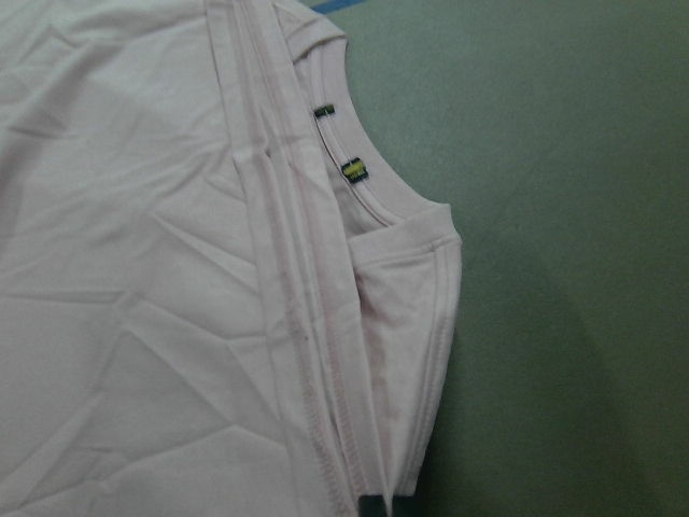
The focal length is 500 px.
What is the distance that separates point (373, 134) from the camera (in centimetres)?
31.6

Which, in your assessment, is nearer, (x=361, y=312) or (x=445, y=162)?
(x=361, y=312)

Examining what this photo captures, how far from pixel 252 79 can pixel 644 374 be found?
293 millimetres

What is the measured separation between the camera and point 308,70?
0.338m

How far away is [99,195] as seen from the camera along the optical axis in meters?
0.317

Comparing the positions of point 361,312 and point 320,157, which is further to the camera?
point 320,157

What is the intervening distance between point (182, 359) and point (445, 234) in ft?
0.534

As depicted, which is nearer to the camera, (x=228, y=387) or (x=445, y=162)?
(x=228, y=387)

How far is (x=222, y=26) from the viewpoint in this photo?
360mm

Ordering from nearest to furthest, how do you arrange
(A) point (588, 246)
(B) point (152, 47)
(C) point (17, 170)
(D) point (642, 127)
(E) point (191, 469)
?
(E) point (191, 469) < (A) point (588, 246) < (D) point (642, 127) < (C) point (17, 170) < (B) point (152, 47)

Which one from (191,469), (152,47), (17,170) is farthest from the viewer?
(152,47)

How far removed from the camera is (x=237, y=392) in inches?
10.44

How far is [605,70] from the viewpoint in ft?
1.032

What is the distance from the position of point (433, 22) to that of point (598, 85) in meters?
0.116

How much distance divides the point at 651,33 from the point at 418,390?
27.7 centimetres

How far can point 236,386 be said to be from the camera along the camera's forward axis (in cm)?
26.6

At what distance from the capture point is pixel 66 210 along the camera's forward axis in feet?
1.036

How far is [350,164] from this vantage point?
0.308 meters

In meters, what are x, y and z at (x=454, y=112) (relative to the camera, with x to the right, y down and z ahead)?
(0.069, -0.091, 0.315)

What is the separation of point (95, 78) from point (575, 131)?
0.325 metres

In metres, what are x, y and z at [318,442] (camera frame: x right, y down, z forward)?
(-0.014, 0.092, 0.248)

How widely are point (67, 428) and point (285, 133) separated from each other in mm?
211

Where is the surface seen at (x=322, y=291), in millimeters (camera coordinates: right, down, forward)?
(-13, 19, 280)
